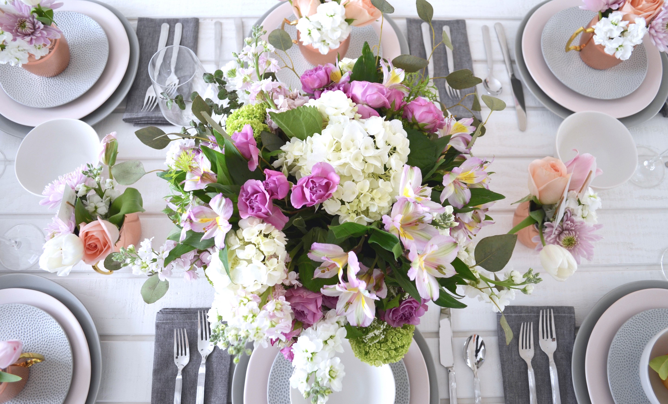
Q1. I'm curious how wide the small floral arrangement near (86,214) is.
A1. 5.9 inches.

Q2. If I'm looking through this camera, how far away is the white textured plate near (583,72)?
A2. 34.6 inches.

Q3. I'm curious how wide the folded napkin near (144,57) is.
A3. 4.5 inches.

